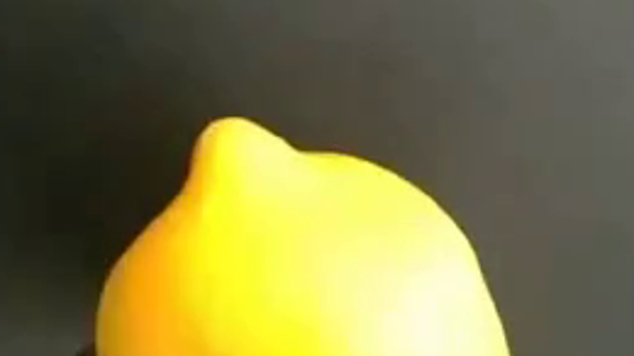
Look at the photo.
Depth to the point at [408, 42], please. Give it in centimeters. Roughly 11.1 cm
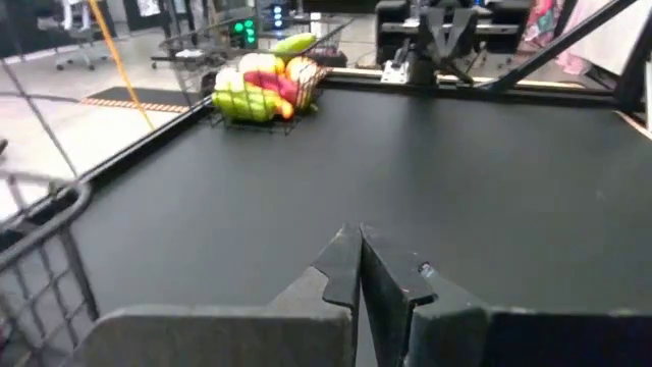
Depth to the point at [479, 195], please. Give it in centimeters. Roughly 36.9 cm
